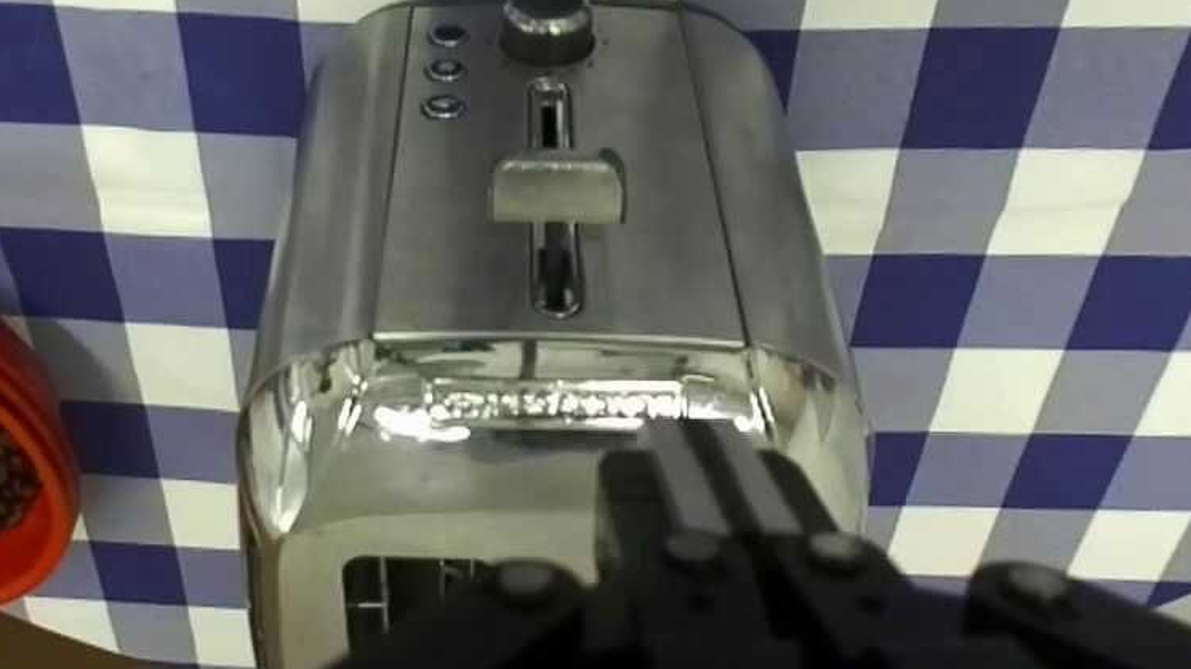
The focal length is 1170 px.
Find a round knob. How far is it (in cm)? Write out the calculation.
Pixel: (548, 31)
Opposite edges: (505, 28), (591, 20)
Span in the image = sqrt((591 - 505)^2 + (28 - 20)^2) = 86 px
Actual span ≈ 2.4 cm
Depth = focal length * actual span / span in the image = 1170 * 2.4 / 86 = 32.7 cm
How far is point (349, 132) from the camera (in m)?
0.32
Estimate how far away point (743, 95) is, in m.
0.32
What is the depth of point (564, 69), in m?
0.32
